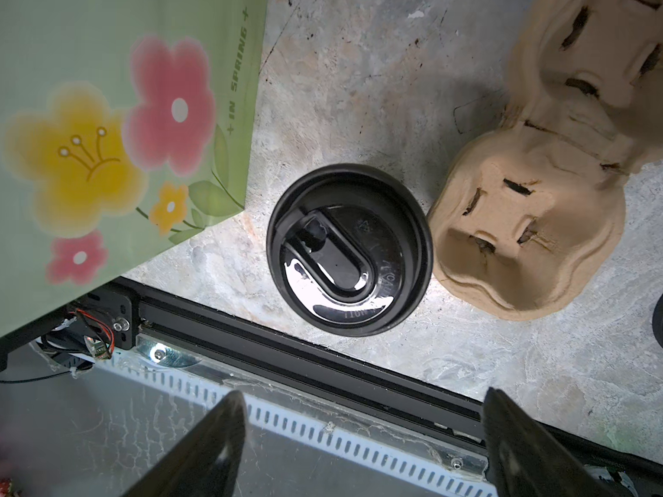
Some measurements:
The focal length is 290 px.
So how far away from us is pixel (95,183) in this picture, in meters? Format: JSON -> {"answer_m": 0.143}
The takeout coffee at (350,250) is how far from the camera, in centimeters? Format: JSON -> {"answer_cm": 13.9}
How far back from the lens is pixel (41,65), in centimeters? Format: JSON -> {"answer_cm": 11.2}
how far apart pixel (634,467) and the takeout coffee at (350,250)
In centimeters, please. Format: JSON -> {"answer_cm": 37.4}
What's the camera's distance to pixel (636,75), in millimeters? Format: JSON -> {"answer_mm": 152}
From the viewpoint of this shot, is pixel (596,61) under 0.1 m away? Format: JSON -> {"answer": false}
